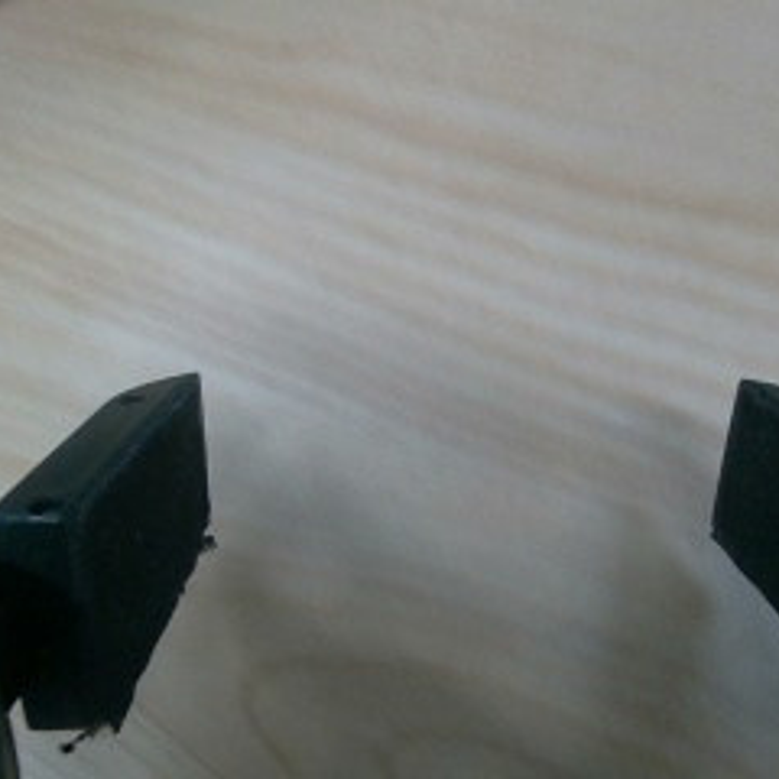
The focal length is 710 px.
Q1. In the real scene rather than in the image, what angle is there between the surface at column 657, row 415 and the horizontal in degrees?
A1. 0

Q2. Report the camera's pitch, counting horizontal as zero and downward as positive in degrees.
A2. 61

